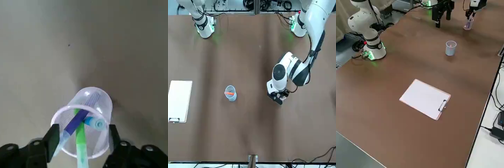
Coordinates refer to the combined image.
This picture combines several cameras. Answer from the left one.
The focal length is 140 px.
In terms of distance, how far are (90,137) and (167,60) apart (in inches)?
7.28

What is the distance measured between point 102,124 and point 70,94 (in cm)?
12.5

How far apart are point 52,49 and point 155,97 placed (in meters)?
0.219

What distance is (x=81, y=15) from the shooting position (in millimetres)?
239

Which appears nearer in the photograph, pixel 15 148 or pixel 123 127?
pixel 15 148

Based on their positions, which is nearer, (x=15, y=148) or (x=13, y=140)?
(x=15, y=148)

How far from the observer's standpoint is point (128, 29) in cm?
22.7

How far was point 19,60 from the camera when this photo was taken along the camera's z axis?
295 millimetres

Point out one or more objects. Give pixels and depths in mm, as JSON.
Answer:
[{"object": "light-blue pen", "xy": [96, 123], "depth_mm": 180}, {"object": "violet-blue pen", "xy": [75, 120], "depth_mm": 217}, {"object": "pink cup", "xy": [94, 101], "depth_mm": 223}]

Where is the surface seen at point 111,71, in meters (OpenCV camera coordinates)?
(0.051, -0.023, 0.254)

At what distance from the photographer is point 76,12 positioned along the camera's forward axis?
0.788ft

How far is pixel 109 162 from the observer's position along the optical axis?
0.248 ft

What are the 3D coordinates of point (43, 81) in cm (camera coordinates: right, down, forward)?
(-8.6, -0.6, 29.5)

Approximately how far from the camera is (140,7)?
0.702ft

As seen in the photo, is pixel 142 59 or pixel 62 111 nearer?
pixel 62 111

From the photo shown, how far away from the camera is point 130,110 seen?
0.873ft

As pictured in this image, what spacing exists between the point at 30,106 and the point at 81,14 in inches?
8.91

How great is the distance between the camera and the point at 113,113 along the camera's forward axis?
277 millimetres
